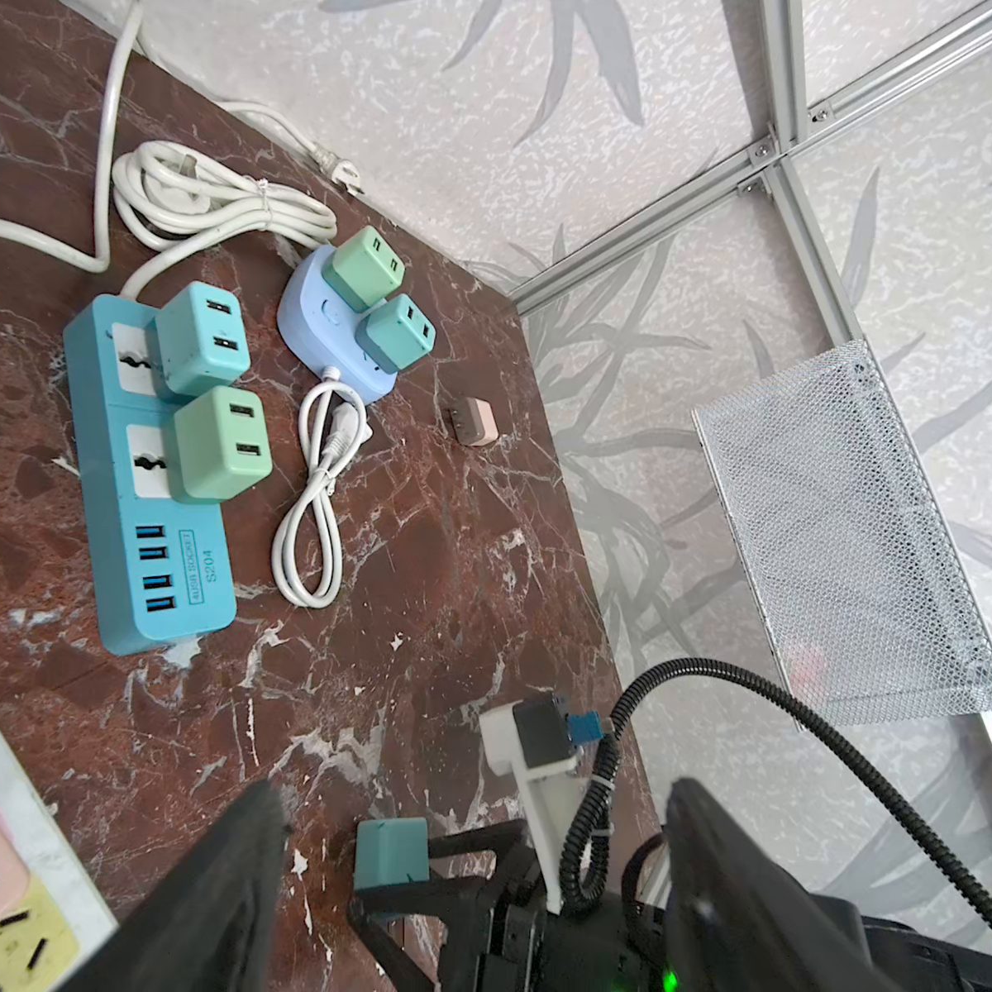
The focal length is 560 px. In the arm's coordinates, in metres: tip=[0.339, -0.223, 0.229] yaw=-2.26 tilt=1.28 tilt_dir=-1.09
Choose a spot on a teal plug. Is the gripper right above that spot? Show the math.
Teal plug: pixel (393, 332)
Where the gripper would land: (14, 869)
Error right in the picture ≈ 0.100 m
Error up in the picture ≈ 0.318 m
Picture right, in the arm's axes = (cos(yaw), sin(yaw)) = (cos(-2.26), sin(-2.26)) = (-0.636, -0.772)
Picture up, in the arm's axes = (-sin(yaw), cos(yaw)) = (0.772, -0.636)
Move = error right * picture right + error up * picture up = 0.100 * (-0.636, -0.772) + 0.318 * (0.772, -0.636) = (0.182, -0.279) m
Target = tip + move = (0.339, -0.223) + (0.182, -0.279) = (0.521, -0.502) m
Distance to move = sqrt(0.182^2 + (-0.279)^2) = 0.333 m
Lined up (within 0.02 m)? 0.333 >= 0.02, so no
